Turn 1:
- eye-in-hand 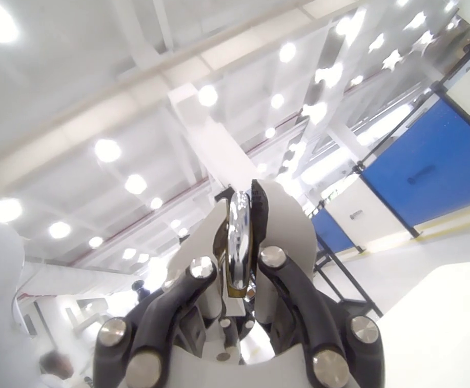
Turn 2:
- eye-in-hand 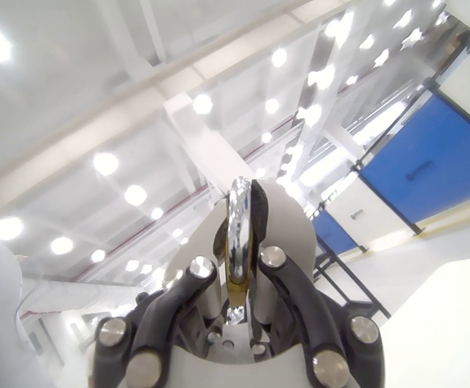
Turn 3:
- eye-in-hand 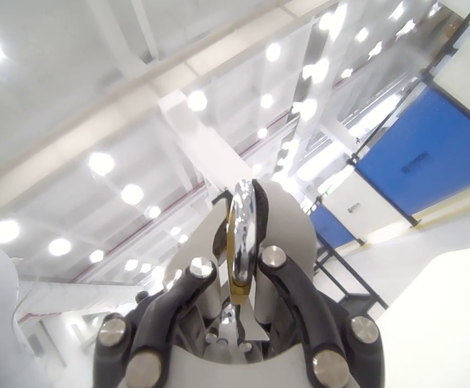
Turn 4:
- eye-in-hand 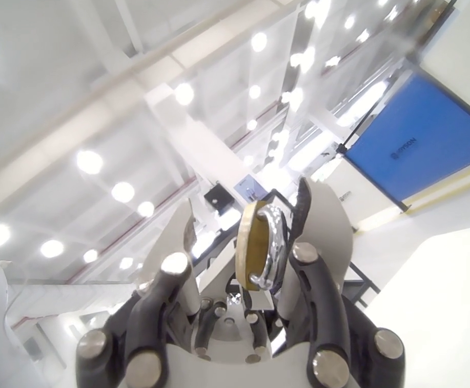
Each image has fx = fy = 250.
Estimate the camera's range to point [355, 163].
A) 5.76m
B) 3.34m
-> B)
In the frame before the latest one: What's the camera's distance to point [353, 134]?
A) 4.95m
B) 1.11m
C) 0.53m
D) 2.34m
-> A)
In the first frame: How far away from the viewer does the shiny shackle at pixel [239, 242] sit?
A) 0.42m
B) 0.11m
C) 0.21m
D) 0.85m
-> B)
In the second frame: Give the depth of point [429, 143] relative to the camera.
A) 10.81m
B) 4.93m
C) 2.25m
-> C)
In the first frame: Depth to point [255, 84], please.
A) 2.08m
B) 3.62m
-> B)
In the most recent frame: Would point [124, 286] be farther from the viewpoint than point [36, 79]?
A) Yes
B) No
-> A)
